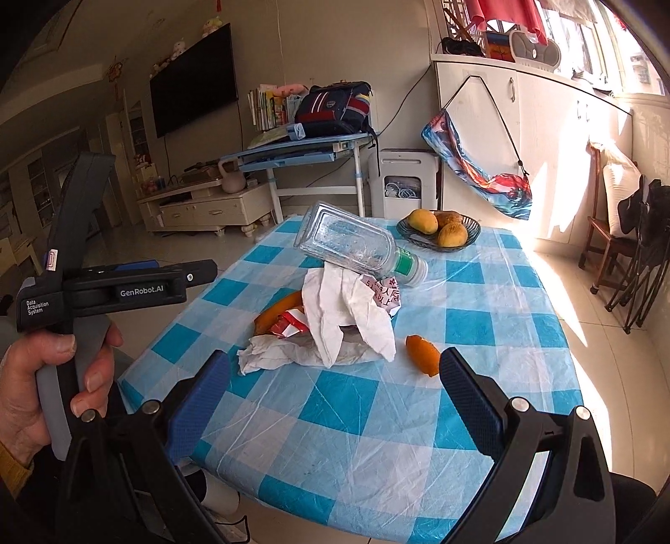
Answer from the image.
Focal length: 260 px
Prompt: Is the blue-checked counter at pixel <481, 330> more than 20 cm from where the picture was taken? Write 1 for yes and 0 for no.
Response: 1

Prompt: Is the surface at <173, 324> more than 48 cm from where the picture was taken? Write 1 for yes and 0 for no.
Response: 0

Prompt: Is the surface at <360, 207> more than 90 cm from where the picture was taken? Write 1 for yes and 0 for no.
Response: 1

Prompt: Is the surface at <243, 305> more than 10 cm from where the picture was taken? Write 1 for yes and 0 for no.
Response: 1

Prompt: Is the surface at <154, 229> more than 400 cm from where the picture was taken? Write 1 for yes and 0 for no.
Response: 0

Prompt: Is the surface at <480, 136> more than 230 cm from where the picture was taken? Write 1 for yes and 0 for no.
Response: 0

